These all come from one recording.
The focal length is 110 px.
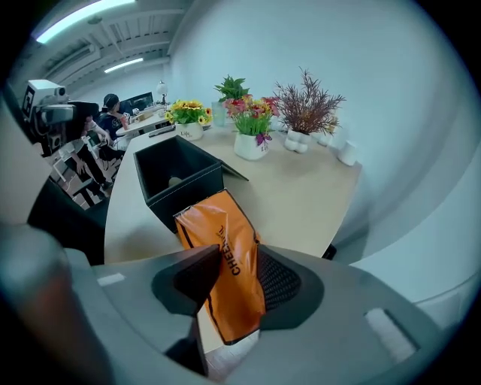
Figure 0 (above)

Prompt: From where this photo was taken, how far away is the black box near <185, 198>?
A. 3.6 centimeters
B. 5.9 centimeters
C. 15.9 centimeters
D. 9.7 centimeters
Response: C

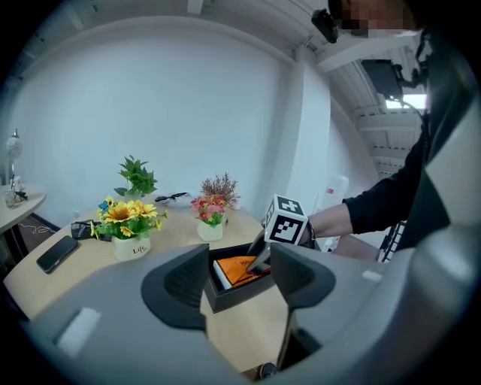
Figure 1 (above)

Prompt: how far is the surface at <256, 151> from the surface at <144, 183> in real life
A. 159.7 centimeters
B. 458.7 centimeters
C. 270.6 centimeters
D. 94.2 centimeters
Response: D

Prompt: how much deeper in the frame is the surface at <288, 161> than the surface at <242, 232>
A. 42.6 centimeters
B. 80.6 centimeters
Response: A

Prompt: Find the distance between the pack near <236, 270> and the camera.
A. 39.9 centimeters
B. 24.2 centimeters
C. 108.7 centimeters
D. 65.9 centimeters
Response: B

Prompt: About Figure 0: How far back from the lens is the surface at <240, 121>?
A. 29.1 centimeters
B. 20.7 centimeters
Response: A

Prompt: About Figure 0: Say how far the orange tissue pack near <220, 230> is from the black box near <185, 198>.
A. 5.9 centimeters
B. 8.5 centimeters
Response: B

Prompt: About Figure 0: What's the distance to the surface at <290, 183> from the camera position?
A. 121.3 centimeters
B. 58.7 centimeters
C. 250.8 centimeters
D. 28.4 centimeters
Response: D

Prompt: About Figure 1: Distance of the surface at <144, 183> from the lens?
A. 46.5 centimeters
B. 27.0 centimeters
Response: A

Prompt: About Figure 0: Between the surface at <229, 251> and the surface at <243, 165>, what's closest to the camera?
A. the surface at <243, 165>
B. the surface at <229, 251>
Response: B

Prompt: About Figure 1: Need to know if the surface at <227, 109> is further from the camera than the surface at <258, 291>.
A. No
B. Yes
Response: B

